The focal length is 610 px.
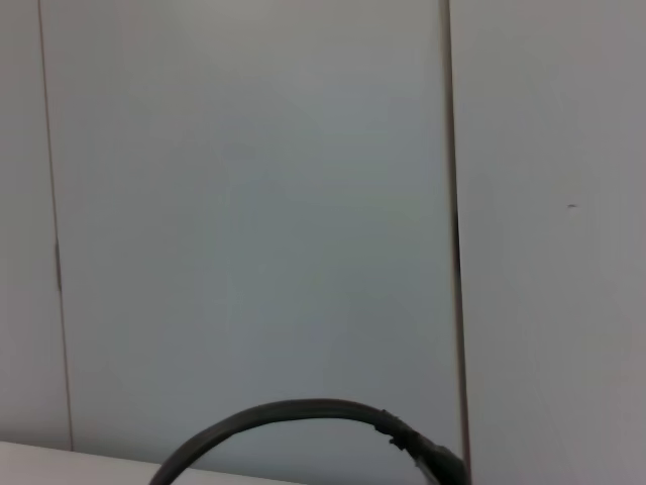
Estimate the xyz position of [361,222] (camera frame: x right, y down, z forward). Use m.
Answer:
(0.024, -0.016, 0.458)

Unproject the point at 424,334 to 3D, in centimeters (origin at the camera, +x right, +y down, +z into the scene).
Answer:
(6.9, 6.6, 44.5)

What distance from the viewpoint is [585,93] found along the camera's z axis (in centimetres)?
38.7

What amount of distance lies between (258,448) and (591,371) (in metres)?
0.272

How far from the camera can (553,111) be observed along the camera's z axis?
0.396 metres

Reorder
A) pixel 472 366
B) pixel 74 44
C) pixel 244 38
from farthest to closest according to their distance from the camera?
pixel 74 44 → pixel 244 38 → pixel 472 366

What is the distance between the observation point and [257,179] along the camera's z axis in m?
0.492

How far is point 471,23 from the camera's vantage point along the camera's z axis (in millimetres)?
413

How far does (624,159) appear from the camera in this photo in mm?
381

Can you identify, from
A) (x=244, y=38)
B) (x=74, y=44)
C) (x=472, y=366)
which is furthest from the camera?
(x=74, y=44)

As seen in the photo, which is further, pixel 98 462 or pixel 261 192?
pixel 98 462

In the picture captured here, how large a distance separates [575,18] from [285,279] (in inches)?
10.82

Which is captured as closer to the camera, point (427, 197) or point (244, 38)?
point (427, 197)

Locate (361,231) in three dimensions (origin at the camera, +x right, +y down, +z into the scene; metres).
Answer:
(0.024, -0.009, 0.459)

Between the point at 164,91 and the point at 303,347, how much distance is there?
0.246m

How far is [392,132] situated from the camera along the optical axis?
44.2cm

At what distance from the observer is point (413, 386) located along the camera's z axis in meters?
0.452

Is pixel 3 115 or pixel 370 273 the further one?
pixel 3 115

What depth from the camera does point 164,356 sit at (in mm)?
551

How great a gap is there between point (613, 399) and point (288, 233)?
10.09 inches

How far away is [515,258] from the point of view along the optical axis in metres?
0.413

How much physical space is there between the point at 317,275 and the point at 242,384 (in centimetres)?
12.0

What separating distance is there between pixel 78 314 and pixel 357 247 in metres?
0.297
